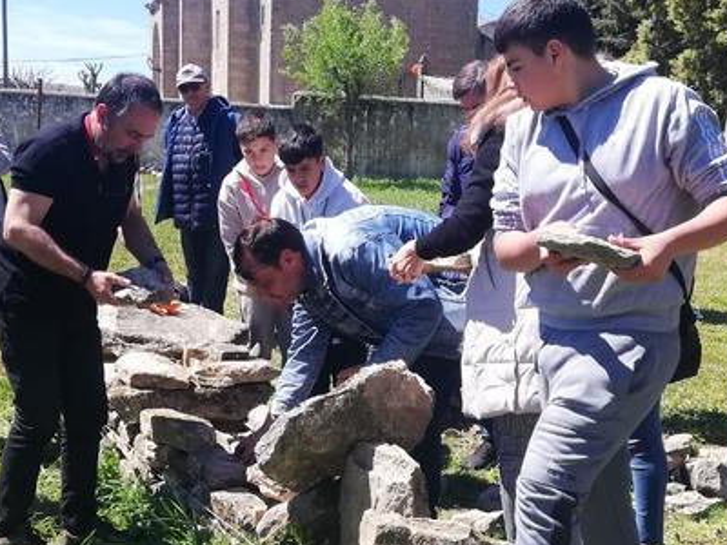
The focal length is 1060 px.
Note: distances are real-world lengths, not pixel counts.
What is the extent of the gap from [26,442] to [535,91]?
2.43 metres

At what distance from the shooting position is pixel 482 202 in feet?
11.6

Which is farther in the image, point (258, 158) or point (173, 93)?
point (173, 93)

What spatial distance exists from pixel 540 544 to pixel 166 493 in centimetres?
240

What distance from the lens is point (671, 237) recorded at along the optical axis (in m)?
2.60

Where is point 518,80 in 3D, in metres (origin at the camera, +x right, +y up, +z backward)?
(0.43, 0.52, -2.93)

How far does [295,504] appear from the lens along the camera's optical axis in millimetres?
4052

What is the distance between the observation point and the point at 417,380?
3.93 m

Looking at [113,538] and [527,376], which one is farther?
[113,538]

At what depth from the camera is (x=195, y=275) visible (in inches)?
297

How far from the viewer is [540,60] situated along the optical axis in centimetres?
286

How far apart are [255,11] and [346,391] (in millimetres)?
35905

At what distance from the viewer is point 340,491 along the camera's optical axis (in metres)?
4.05

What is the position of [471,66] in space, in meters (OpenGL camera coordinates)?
(0.55, 1.05, -5.46)

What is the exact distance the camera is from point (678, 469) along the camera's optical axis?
534 centimetres

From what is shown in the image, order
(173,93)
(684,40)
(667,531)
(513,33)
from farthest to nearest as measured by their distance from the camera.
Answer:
(173,93) > (684,40) > (667,531) > (513,33)

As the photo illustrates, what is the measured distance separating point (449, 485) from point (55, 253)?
7.81 ft

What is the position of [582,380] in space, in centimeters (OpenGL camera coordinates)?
(57, -28, -275)

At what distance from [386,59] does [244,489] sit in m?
24.6

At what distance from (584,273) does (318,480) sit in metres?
1.68

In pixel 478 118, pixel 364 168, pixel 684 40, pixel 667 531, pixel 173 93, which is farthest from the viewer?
pixel 173 93

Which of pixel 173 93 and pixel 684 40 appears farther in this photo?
pixel 173 93

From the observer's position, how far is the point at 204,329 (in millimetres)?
6036
